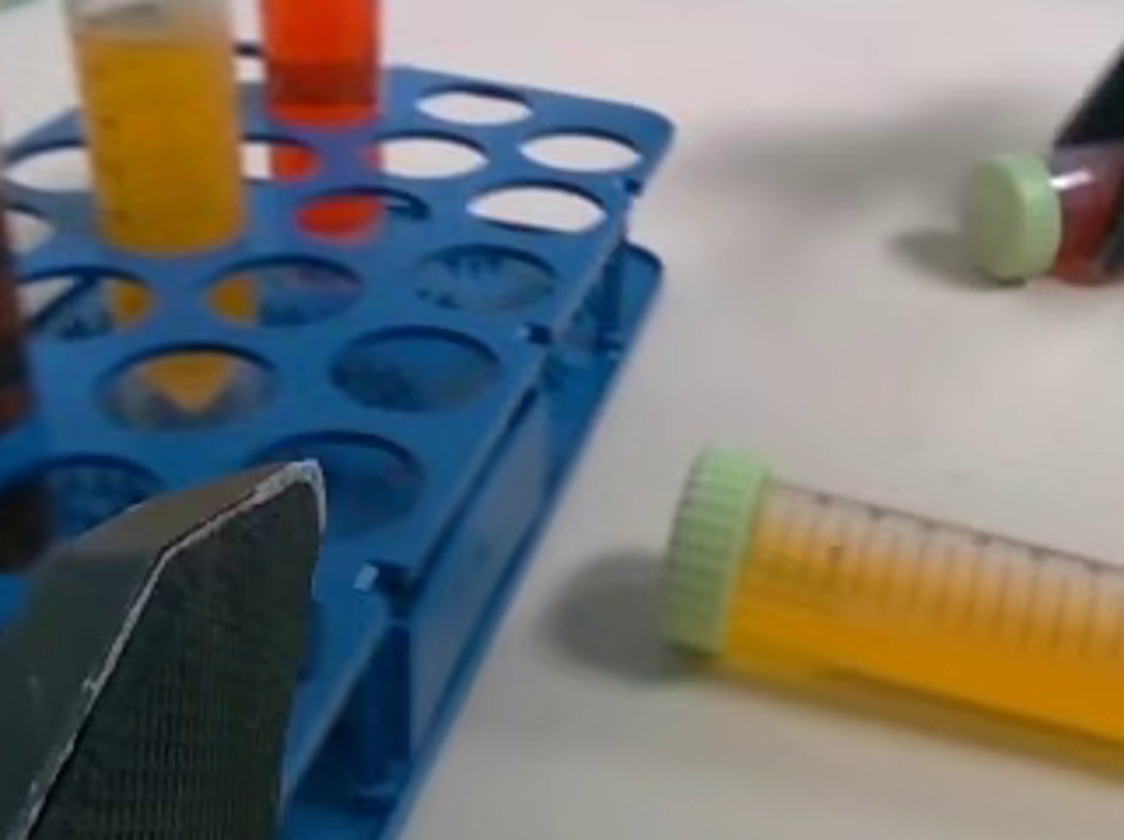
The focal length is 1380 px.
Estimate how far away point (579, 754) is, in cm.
21.8
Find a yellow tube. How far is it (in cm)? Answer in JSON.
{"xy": [870, 607], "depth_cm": 23.1}
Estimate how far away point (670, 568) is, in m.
0.235
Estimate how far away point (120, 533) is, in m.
0.083
